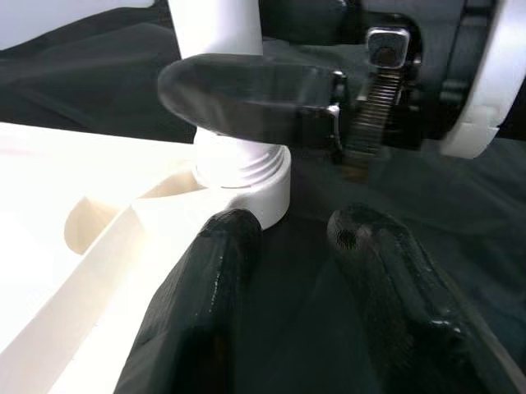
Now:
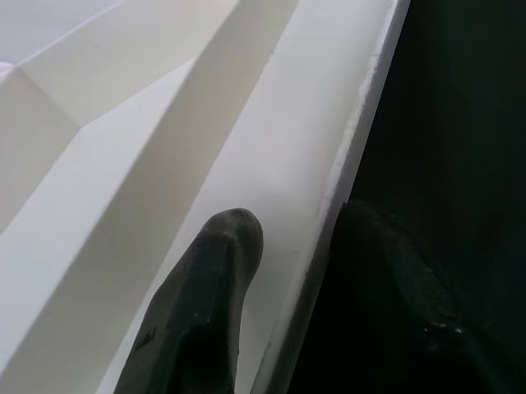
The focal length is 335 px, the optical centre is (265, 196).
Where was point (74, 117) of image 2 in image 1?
out of view
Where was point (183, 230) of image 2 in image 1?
out of view
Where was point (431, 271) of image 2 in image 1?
on the gripper
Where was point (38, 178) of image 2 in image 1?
out of view
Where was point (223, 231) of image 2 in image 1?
on the gripper
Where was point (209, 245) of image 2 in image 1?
on the gripper
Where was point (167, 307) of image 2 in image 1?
on the gripper
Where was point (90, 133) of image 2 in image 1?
out of view
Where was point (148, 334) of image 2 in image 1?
on the gripper
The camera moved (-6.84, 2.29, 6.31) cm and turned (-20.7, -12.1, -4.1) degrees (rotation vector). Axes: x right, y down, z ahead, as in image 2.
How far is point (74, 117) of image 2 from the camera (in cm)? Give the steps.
Match in image 1: out of view, so can't triangulate
Estimated depth ≈ 21.4 cm
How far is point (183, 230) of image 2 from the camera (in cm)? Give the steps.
Match in image 1: out of view, so can't triangulate
Estimated depth ≈ 12.8 cm
